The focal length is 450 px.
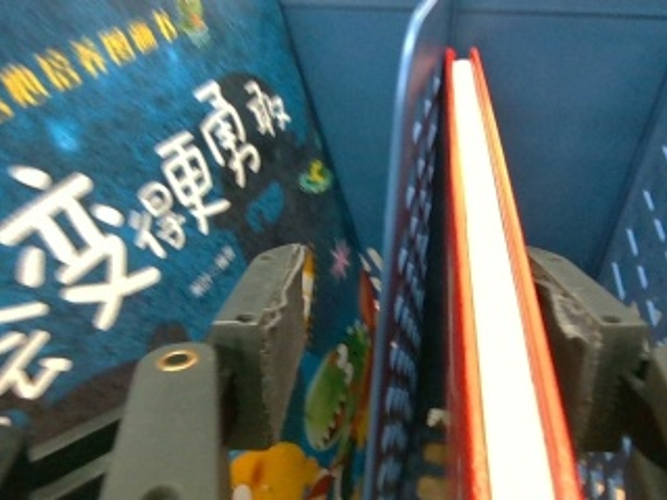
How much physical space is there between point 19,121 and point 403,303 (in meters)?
0.115

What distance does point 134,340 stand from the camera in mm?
123

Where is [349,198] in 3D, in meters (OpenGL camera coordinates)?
(0.009, 0.026, -0.233)

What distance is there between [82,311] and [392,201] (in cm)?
7.9

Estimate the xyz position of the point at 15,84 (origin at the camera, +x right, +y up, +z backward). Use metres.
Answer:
(-0.066, 0.034, -0.098)

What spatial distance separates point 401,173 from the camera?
11.4 cm

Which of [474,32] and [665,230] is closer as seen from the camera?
[665,230]

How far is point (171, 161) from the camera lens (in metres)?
0.134

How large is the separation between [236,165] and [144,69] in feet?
0.140

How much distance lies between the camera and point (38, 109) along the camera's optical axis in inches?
4.01

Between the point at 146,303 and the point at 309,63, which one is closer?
the point at 146,303

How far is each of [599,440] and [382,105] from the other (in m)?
0.158

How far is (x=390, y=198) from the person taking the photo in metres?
0.112

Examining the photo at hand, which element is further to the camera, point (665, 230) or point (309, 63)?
point (309, 63)

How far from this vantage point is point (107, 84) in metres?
0.116

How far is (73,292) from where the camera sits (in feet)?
0.356

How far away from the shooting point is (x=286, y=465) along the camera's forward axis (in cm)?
18.9
